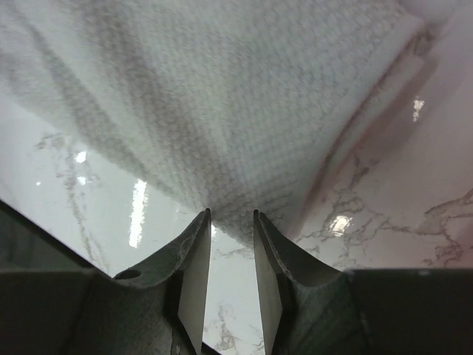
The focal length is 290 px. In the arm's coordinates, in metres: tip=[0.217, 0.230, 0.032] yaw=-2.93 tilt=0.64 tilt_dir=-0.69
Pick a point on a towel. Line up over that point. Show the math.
Towel: at (222, 100)
Where the gripper would land: (241, 207)
Offset right in the image ≈ -0.012 m
Offset up in the image ≈ 0.057 m
Image right, in the arm's axes = (cos(yaw), sin(yaw)) = (cos(-2.93), sin(-2.93)) = (-0.978, -0.210)
Image up, in the arm's axes = (-sin(yaw), cos(yaw)) = (0.210, -0.978)
Move = offset right × image right + offset up × image up = -0.012 × (-0.978, -0.210) + 0.057 × (0.210, -0.978) = (0.024, -0.053) m
Goal = tip + move = (0.217, 0.230) + (0.024, -0.053) = (0.241, 0.177) m
Distance to move = √(0.024² + (-0.053)²) = 0.058 m
Lined up to begin with (within 0.02 m)? 0.058 ≥ 0.02, so no
